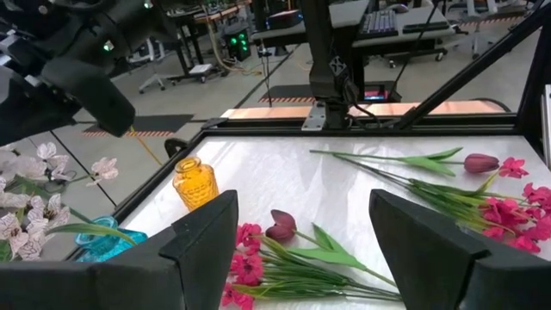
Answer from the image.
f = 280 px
If this photo were flipped upside down, would the yellow vase at <194, 182> appear below the turquoise vase at <104, 246>?

Yes.

If the arm swaps the places of the yellow vase at <194, 182> and the turquoise vase at <104, 246>, which way does the turquoise vase at <104, 246> travel in the image, left or right?

Right.

When listing objects in order starting from the image's right edge, does the turquoise vase at <104, 246> come before or after the gripper?

After.

